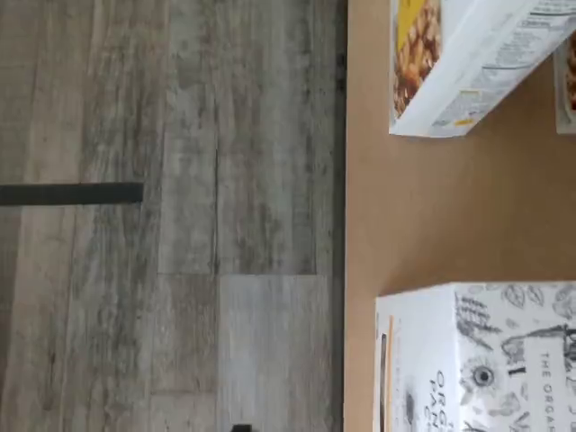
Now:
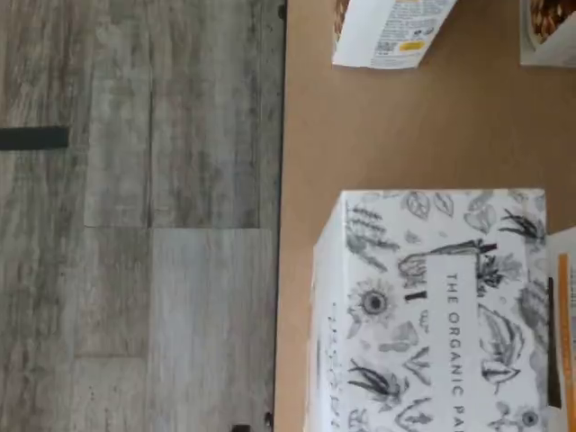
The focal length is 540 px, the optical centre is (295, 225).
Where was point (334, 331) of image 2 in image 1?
[440, 395]
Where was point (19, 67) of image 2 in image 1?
[96, 128]
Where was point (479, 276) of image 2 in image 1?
[566, 355]
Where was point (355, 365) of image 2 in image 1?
[468, 426]
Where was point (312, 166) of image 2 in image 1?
[373, 224]
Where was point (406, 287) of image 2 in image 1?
[509, 364]
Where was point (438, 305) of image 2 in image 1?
[535, 378]
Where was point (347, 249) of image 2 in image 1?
[458, 332]
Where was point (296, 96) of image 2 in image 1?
[357, 162]
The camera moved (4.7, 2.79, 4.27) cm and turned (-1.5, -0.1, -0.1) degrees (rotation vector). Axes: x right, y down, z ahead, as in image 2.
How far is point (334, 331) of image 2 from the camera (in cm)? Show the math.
Same point in image 1: (440, 395)
Lens distortion: small
Corrected for the turn = (440, 395) rotated by (1.5, 0.1, 0.1) degrees = (440, 380)
Shift in x = 440 − 334 = 106 px
Pixels from centre = 440 − 295 = 145 px
Depth = (focal length × move right − pixels from centre × move ahead) ÷ shift = (540 × 4.7 − 145 × 4.27) ÷ 106 = (2538 − 619.15) ÷ 106 = 1918.85 ÷ 106 = 18.1 cm
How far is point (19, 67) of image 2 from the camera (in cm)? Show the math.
Same point in image 1: (96, 128)
Lens distortion: small
Corrected for the turn = (96, 128) rotated by (1.5, 0.1, 0.1) degrees = (96, 113)
Shift in x = 96 − 19 = 77 px
Pixels from centre = 96 − 295 = -199 px
Depth = (focal length × move right − pixels from centre × move ahead) ÷ shift = (540 × 4.7 − (-199) × 4.27) ÷ 77 = (2538 − (-849.73)) ÷ 77 = 3387.73 ÷ 77 = 44.0 cm
